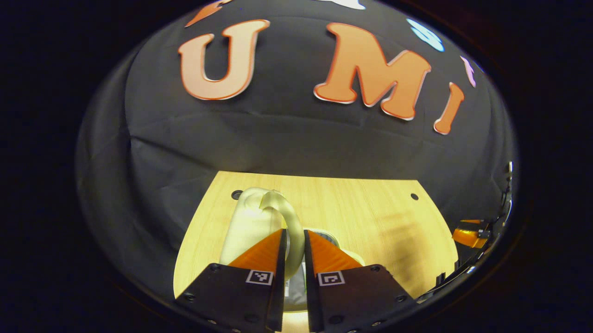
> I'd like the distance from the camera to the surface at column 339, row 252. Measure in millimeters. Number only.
98
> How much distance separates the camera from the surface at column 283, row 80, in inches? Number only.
13.0
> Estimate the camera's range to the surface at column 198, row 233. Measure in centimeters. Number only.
38.8
